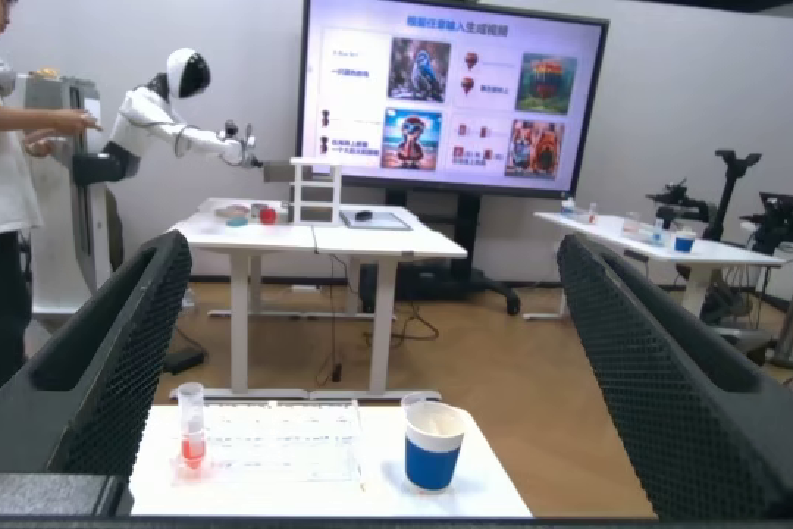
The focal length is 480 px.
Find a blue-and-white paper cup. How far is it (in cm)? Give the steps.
Pixel: (435, 419)
Edges: (435, 401), (435, 490)
Apparent span = 490 − 401 = 89 px
Physical span ≈ 10.5 cm
Distance = focal length × physical span / apparent span = 480 × 10.5 / 89 = 56.6 cm
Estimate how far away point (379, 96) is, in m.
3.000
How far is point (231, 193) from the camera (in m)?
3.468
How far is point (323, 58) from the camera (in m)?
2.923
